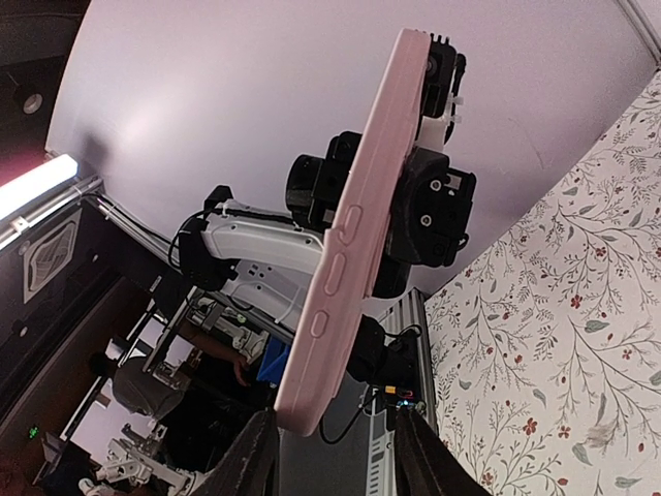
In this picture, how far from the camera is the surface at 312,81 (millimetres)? 556 mm.
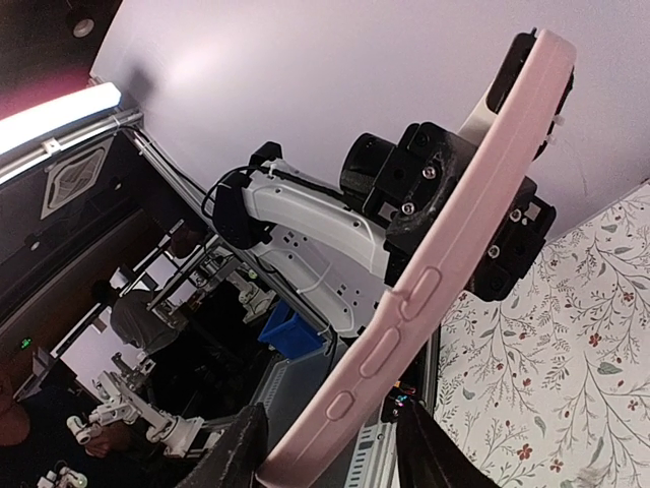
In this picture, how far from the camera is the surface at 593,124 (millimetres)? 454 mm.
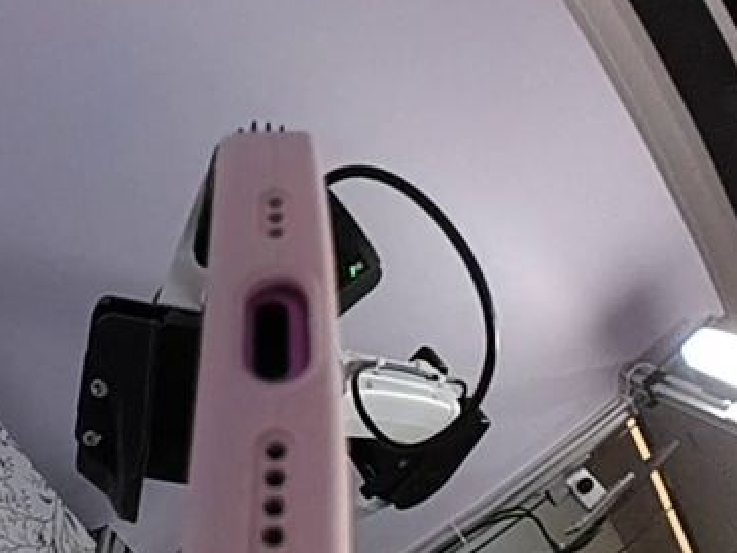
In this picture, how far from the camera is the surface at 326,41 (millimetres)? 817 mm.
